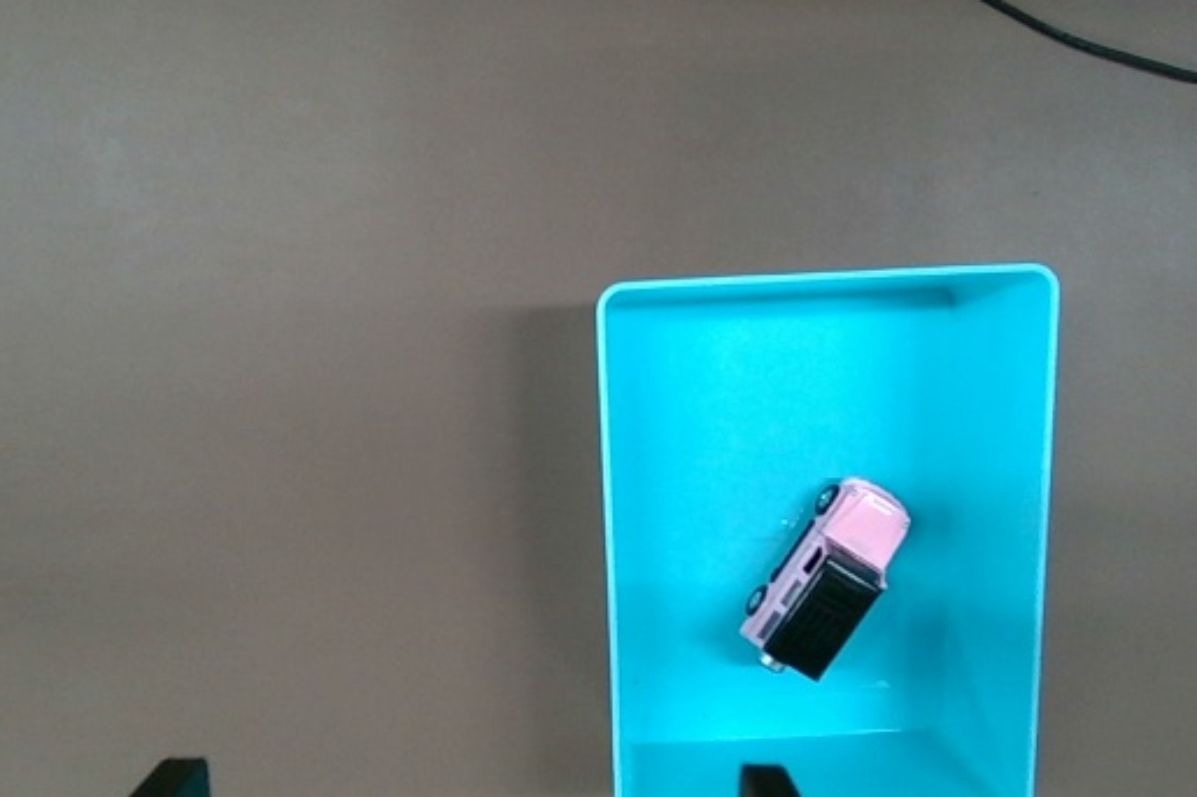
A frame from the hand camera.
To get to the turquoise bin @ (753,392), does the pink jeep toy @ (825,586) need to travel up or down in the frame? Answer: Up
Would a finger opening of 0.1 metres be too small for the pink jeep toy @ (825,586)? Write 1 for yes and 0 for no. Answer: 0
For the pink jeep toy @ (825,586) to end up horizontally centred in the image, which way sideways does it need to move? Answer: Left
